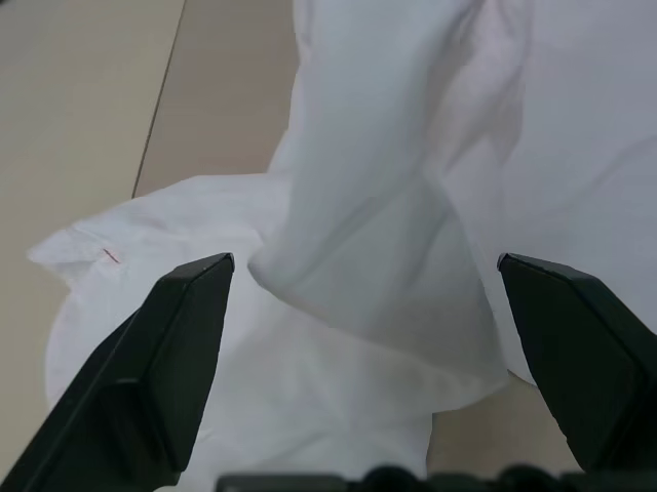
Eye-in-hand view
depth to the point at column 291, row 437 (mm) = 163
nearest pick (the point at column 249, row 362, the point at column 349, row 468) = point at column 349, row 468
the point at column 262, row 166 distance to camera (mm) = 222
